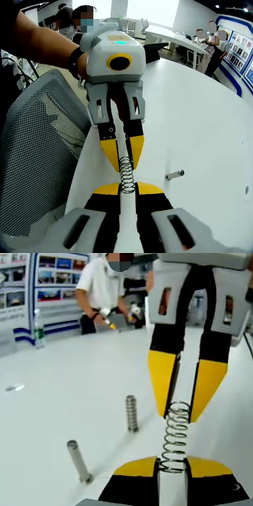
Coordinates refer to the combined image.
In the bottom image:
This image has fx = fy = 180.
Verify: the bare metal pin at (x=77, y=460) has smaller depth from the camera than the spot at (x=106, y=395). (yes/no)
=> yes
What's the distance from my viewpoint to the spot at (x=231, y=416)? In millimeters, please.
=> approximately 274 mm
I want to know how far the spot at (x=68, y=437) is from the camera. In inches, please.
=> approximately 10.4 in
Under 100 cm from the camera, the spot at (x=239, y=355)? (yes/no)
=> yes
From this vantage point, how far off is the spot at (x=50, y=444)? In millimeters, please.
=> approximately 250 mm
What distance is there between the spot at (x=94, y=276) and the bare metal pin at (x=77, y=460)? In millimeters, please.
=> approximately 1494 mm
